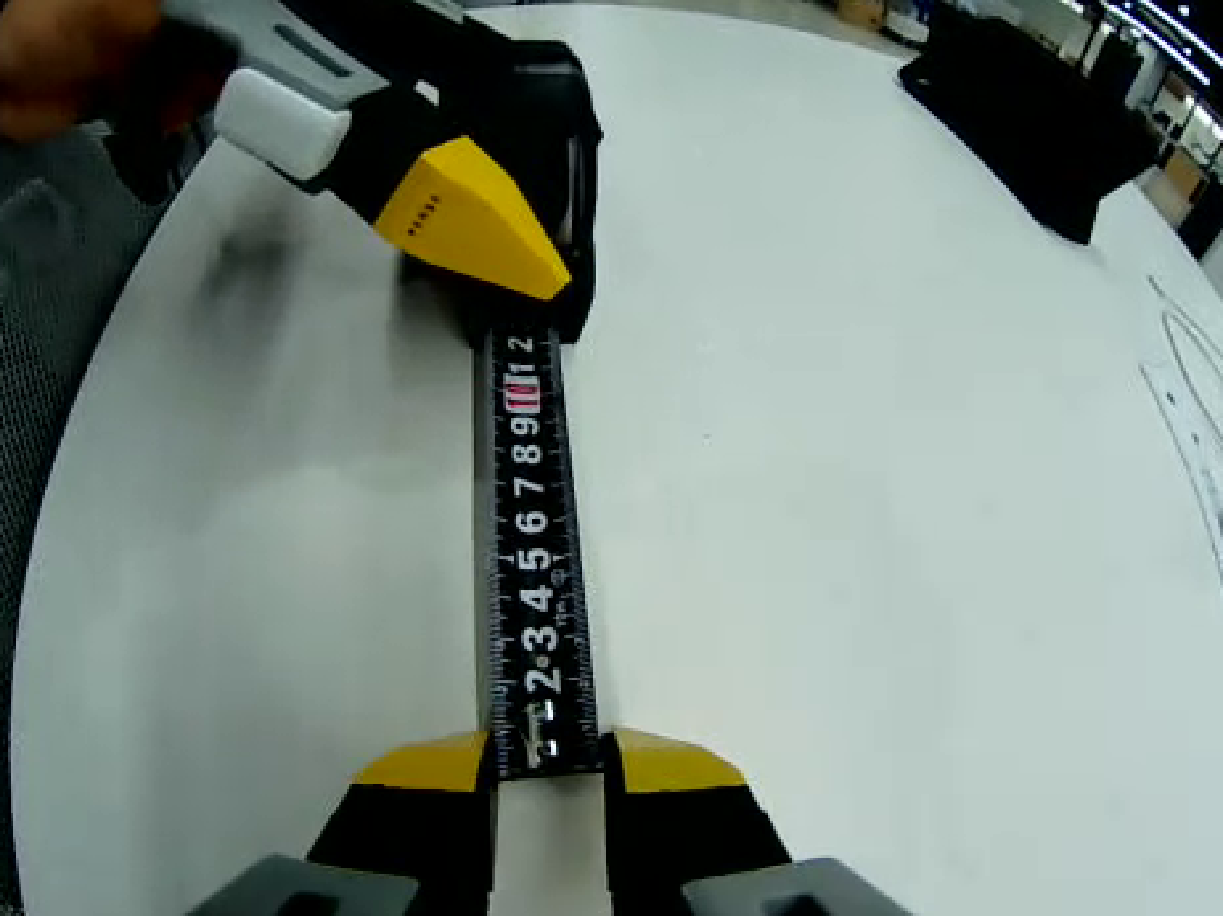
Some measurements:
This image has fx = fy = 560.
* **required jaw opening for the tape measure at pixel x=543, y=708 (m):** 0.02
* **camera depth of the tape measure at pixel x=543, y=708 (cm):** 11
